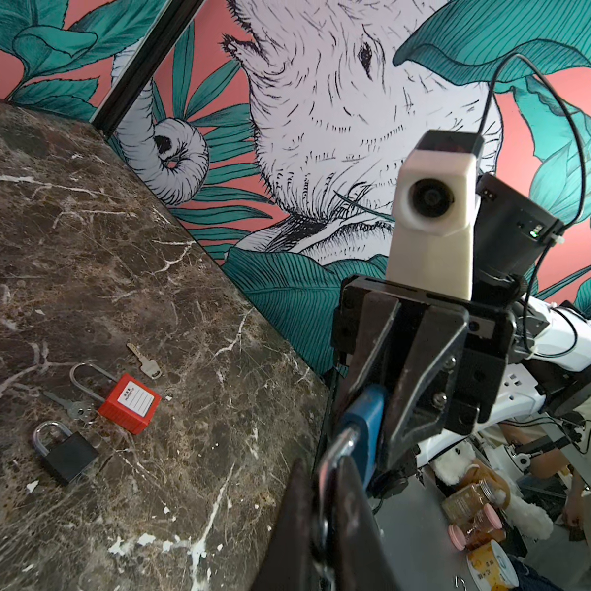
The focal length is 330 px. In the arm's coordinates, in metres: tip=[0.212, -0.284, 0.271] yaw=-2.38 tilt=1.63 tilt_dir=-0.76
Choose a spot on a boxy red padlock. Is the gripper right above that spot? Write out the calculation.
Boxy red padlock: at (130, 405)
Spot straight below the gripper: below the image
Offset right in the image ≈ -0.034 m
Offset up in the image ≈ 0.201 m
Image right, in the arm's axes = (cos(yaw), sin(yaw)) = (cos(-2.38), sin(-2.38)) = (-0.724, -0.690)
Image up, in the arm's axes = (-sin(yaw), cos(yaw)) = (0.690, -0.724)
Move = offset right · image right + offset up · image up = -0.034 · (-0.724, -0.690) + 0.201 · (0.690, -0.724) = (0.163, -0.122) m
Target = tip + move = (0.212, -0.284) + (0.163, -0.122) = (0.375, -0.406) m
Length of the move = √(0.163² + (-0.122)²) = 0.204 m
Lined up (within 0.02 m)? 0.204 ≥ 0.02, so no
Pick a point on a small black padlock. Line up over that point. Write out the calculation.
Small black padlock: at (74, 454)
Spot straight below the gripper: below the image
Offset right in the image ≈ -0.047 m
Offset up in the image ≈ 0.142 m
Image right, in the arm's axes = (cos(yaw), sin(yaw)) = (cos(-2.38), sin(-2.38)) = (-0.724, -0.690)
Image up, in the arm's axes = (-sin(yaw), cos(yaw)) = (0.690, -0.724)
Move = offset right · image right + offset up · image up = -0.047 · (-0.724, -0.690) + 0.142 · (0.690, -0.724) = (0.132, -0.070) m
Target = tip + move = (0.212, -0.284) + (0.132, -0.070) = (0.344, -0.354) m
Length of the move = √(0.132² + (-0.070)²) = 0.149 m
Lined up already (within 0.02 m)? 0.149 ≥ 0.02, so no
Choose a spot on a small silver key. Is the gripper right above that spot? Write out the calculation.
Small silver key: at (149, 366)
Spot straight below the gripper: below the image
Offset right in the image ≈ -0.040 m
Offset up in the image ≈ 0.275 m
Image right, in the arm's axes = (cos(yaw), sin(yaw)) = (cos(-2.38), sin(-2.38)) = (-0.724, -0.690)
Image up, in the arm's axes = (-sin(yaw), cos(yaw)) = (0.690, -0.724)
Move = offset right · image right + offset up · image up = -0.040 · (-0.724, -0.690) + 0.275 · (0.690, -0.724) = (0.219, -0.171) m
Target = tip + move = (0.212, -0.284) + (0.219, -0.171) = (0.431, -0.455) m
Length of the move = √(0.219² + (-0.171)²) = 0.278 m
Lined up (within 0.02 m)? 0.278 ≥ 0.02, so no
